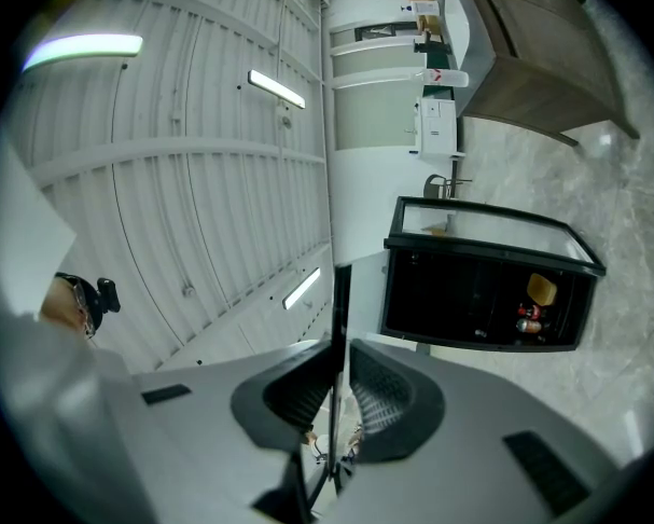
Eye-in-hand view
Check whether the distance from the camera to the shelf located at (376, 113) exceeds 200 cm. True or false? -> True
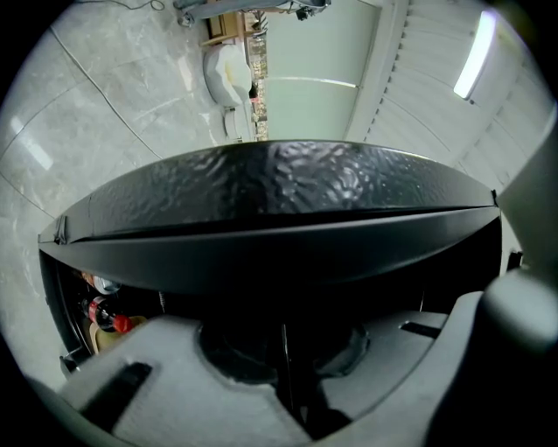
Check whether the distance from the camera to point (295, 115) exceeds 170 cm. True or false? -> True
